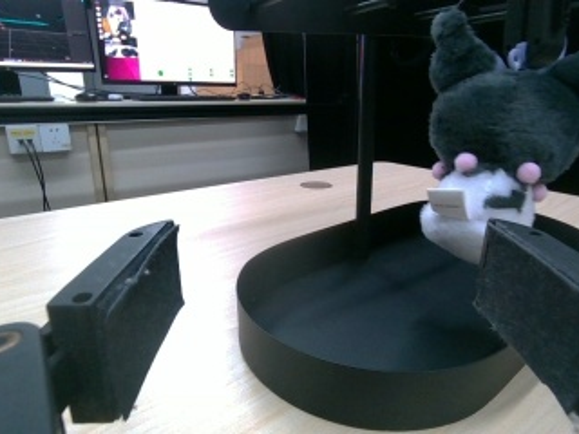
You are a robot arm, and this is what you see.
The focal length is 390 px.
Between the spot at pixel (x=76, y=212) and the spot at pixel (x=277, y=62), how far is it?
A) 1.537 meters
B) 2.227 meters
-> A)
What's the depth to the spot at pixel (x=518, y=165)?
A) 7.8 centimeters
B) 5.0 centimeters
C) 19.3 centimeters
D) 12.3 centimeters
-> C)
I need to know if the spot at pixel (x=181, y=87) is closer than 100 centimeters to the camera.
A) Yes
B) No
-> B)
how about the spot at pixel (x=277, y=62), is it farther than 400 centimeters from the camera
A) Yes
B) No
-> B)
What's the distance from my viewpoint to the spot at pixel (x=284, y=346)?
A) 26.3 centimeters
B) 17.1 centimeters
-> B)
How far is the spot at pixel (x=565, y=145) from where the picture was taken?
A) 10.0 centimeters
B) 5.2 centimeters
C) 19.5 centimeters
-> C)
